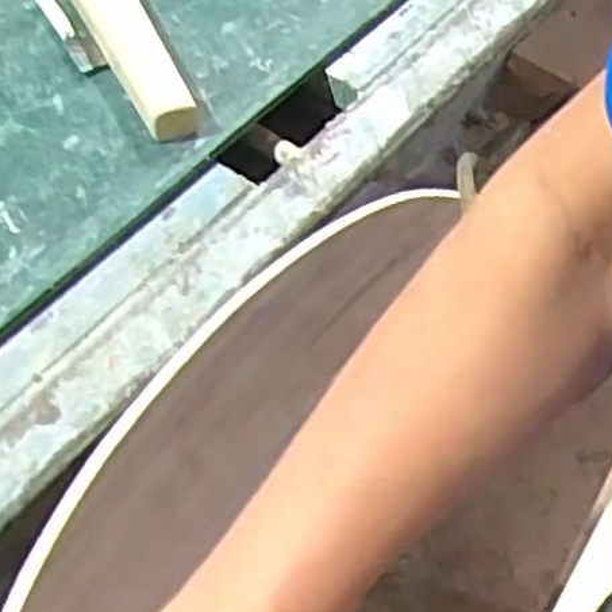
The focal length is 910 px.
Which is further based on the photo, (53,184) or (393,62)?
(393,62)

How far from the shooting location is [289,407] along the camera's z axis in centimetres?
56.5

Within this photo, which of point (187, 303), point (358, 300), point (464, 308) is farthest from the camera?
point (358, 300)

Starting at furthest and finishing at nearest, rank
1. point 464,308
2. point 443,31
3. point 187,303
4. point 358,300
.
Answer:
point 443,31
point 358,300
point 187,303
point 464,308

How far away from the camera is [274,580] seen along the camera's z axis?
0.951 feet

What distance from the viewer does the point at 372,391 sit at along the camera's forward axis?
0.962 ft

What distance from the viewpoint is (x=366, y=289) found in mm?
580

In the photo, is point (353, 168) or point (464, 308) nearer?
point (464, 308)

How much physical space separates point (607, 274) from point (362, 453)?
0.094 m

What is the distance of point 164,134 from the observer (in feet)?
1.900

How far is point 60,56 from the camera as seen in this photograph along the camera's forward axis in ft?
2.041

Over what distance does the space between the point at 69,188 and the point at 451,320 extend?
0.351 m

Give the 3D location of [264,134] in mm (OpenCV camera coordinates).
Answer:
(-29, -118, 617)

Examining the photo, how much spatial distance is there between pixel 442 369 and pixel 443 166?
0.564 m

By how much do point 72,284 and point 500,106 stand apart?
453mm

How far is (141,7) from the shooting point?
0.612 meters

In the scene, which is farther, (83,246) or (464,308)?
(83,246)

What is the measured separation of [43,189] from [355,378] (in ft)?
1.074

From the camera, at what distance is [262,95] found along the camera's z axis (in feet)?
1.991

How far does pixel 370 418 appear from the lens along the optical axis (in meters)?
0.289

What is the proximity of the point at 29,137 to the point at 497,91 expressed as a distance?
42.8cm

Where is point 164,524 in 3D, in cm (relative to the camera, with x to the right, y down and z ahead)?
(-7.8, 12.0, 50.2)

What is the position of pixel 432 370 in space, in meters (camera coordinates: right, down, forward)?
(0.039, 0.020, 0.280)
